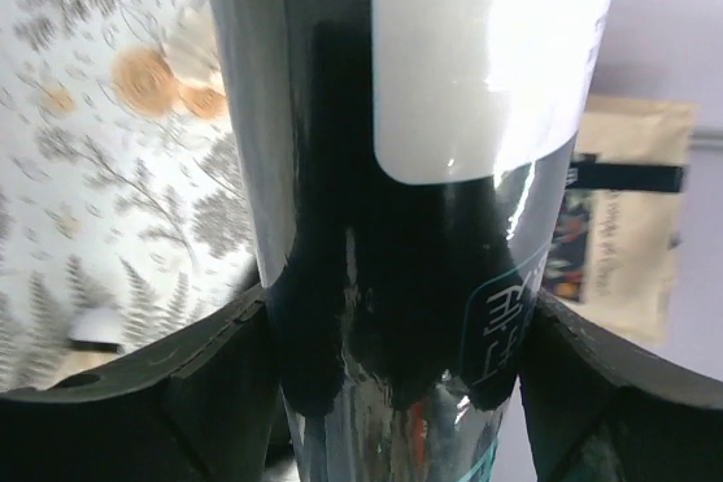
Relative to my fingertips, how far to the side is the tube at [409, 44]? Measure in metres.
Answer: Right: 0.003 m.
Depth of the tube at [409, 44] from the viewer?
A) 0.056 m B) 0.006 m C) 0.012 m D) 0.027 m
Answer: A)
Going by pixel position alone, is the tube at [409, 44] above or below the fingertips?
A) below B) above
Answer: B)
